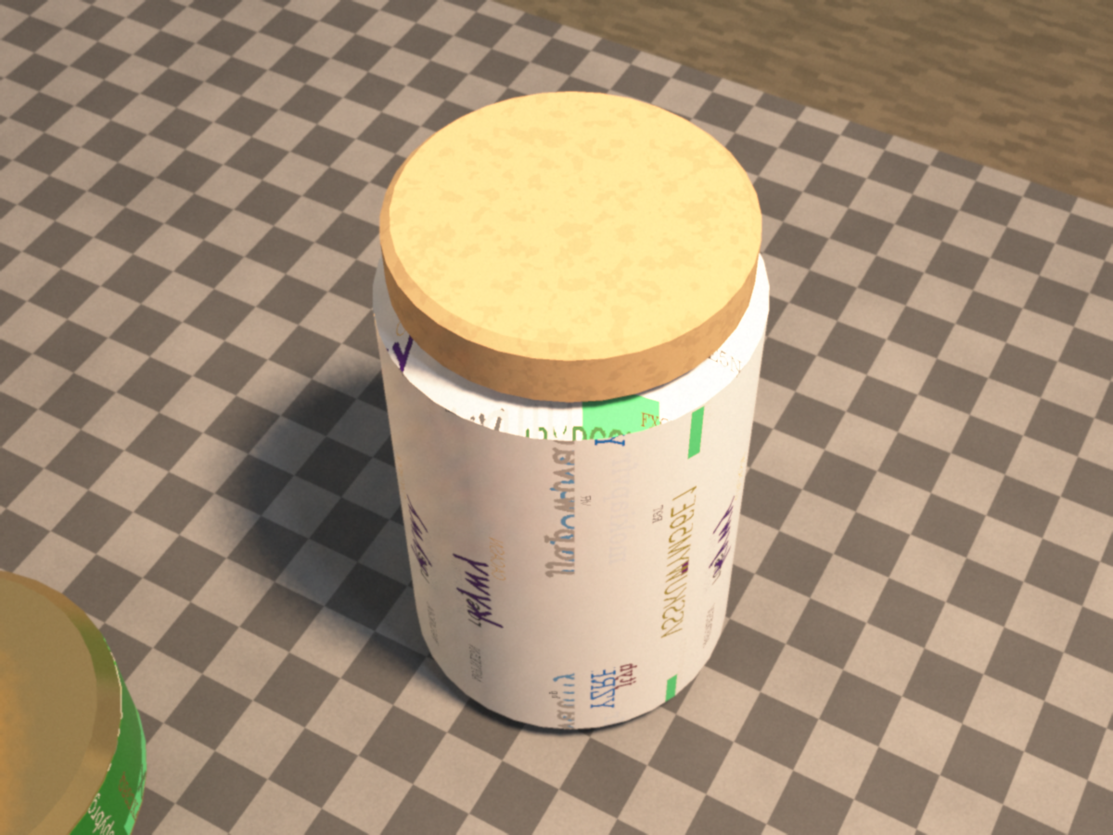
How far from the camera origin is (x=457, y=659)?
35.5cm

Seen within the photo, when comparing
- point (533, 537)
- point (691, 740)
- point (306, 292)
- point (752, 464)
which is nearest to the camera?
point (533, 537)

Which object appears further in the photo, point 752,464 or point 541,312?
point 752,464

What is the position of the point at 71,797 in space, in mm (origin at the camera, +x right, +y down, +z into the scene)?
(-99, 78, 320)

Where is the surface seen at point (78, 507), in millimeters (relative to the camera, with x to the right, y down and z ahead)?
(-124, 24, 407)

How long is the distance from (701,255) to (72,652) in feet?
0.542

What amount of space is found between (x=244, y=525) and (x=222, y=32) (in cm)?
20.7

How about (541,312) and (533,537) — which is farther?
(533,537)

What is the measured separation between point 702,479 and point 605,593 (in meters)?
0.033

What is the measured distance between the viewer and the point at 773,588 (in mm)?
390

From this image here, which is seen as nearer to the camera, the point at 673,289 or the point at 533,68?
the point at 673,289

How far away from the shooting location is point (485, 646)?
34.0 cm

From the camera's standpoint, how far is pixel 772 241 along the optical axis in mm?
467

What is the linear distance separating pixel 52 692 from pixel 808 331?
0.741ft

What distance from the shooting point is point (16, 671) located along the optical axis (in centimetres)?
33.7

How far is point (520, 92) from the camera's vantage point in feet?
1.677

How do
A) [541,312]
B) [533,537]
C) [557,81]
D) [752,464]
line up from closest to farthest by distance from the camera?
[541,312] → [533,537] → [752,464] → [557,81]

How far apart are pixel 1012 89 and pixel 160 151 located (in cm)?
156.2

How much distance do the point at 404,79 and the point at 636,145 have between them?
23.8cm

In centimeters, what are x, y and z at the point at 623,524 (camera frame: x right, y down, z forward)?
(1.3, 2.0, 29.9)

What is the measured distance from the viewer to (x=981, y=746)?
362mm

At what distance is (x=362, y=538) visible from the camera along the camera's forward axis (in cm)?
40.0

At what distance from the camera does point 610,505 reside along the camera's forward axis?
293 mm
